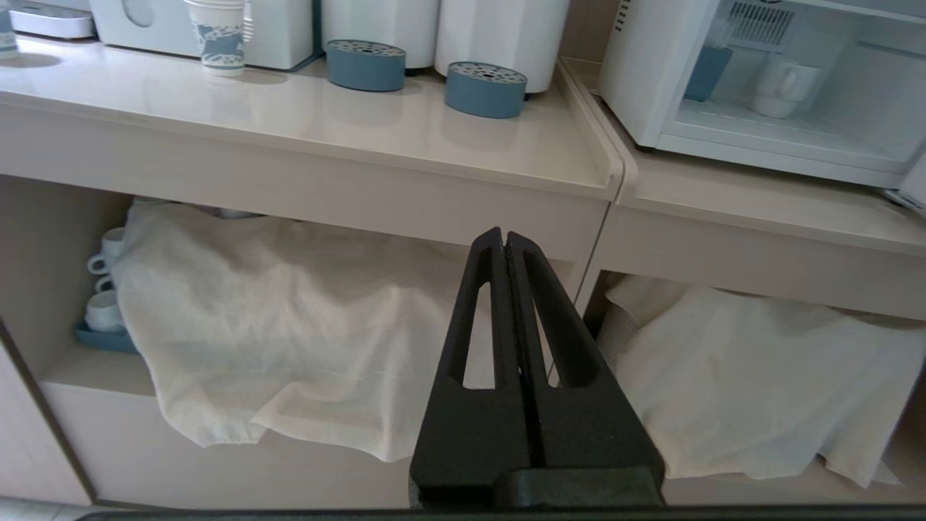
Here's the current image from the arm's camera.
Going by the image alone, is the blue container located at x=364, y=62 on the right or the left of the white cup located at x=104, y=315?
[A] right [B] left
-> A
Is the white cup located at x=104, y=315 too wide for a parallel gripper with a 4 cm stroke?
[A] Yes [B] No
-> A
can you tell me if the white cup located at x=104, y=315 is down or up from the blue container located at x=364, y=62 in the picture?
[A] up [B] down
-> B
